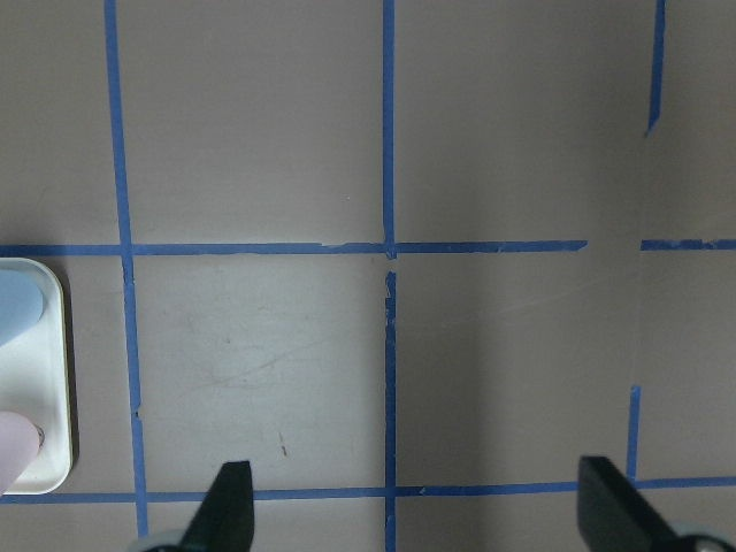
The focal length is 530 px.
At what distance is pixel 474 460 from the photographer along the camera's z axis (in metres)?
0.52

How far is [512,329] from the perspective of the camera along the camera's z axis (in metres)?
0.51

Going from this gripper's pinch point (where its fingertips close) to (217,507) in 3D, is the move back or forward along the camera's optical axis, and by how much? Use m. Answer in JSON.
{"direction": "back", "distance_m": 0.040}

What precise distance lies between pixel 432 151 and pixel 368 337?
181 millimetres

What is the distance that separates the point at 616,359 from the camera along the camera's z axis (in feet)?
1.69

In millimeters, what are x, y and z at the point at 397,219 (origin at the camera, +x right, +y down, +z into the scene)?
(24, -54, 489)

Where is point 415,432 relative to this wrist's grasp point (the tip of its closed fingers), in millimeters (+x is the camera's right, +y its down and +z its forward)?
(31, 92, 355)

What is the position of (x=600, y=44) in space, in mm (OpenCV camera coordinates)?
(206, -210, 477)

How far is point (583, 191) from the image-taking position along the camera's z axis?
49.3 centimetres

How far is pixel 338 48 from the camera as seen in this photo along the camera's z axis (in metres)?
0.47

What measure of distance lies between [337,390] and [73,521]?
0.29 m

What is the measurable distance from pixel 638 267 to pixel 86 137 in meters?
0.52

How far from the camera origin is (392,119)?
1.566 ft

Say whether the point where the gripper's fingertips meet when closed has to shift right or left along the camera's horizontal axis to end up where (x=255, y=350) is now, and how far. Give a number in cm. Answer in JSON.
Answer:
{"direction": "left", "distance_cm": 12.0}

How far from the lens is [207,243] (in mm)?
484

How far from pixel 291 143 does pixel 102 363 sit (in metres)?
0.27

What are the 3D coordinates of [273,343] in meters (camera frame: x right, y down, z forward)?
(-0.092, 0.061, 0.498)

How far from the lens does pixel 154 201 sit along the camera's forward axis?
477mm

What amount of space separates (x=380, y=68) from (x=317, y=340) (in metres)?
0.25

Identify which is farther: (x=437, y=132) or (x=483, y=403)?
(x=483, y=403)

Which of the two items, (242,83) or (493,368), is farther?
(493,368)

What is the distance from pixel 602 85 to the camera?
0.48 metres

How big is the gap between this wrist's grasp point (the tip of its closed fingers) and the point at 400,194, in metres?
0.35

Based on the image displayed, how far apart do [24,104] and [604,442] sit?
0.62 m

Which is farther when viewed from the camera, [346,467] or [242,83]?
[346,467]
